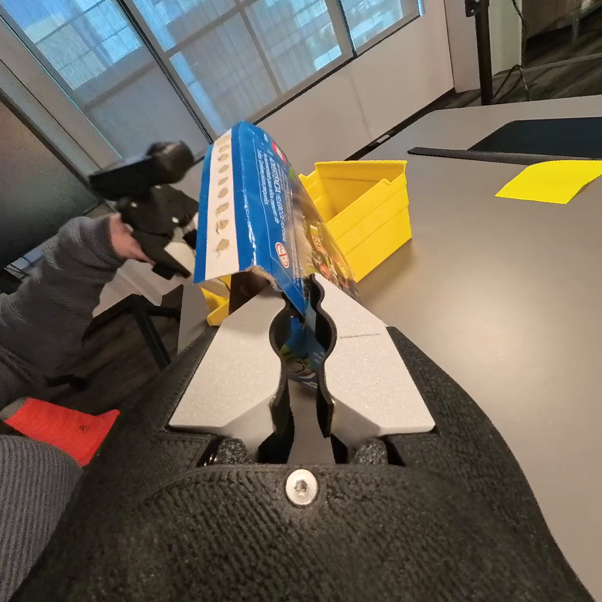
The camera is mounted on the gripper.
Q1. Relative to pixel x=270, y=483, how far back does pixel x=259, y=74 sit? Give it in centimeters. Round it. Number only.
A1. 232

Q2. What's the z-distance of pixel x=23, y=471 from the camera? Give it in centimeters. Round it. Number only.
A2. 25

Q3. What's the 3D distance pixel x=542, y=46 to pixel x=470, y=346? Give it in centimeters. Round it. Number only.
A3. 403

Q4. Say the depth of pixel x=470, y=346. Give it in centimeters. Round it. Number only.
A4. 23

